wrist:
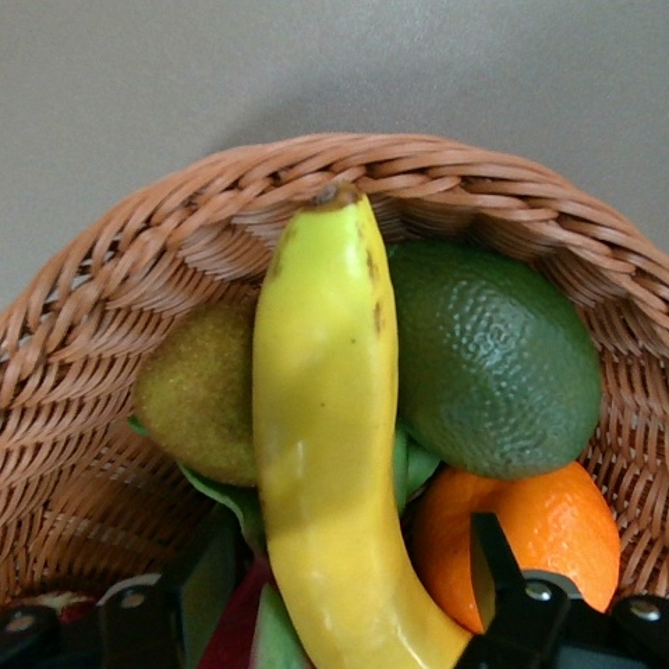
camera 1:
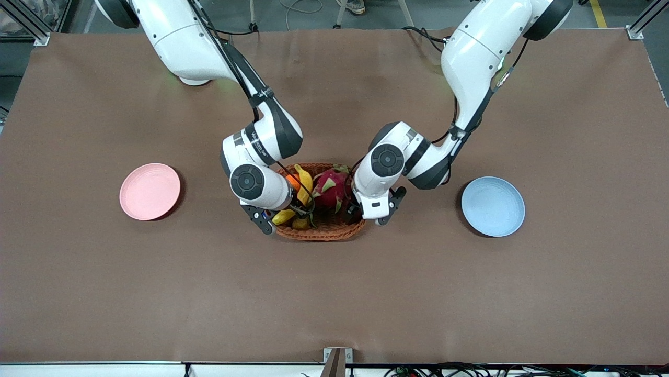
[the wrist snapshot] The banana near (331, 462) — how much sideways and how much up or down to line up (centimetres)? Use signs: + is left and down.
+0.3, -3.4
